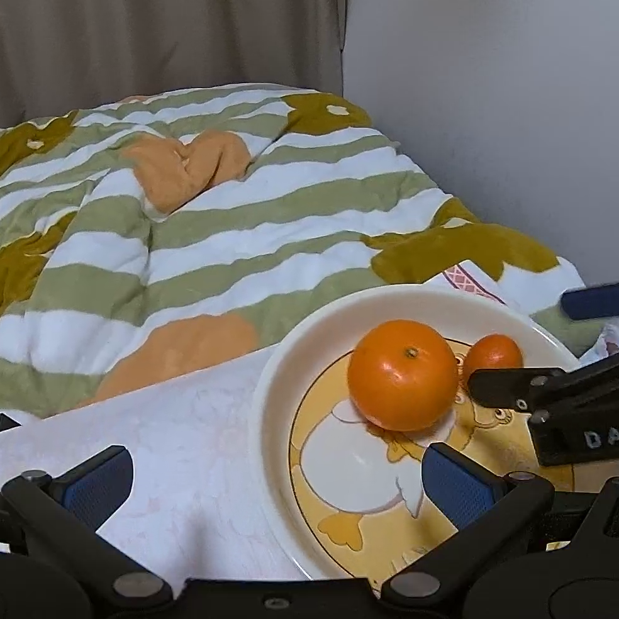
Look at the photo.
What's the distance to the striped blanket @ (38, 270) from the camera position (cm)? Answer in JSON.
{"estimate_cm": 55.5}
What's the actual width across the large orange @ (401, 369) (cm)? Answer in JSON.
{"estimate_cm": 5.7}
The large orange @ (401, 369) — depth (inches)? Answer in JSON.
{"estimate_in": 8.7}
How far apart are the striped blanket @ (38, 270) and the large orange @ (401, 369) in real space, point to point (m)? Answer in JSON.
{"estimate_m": 0.513}
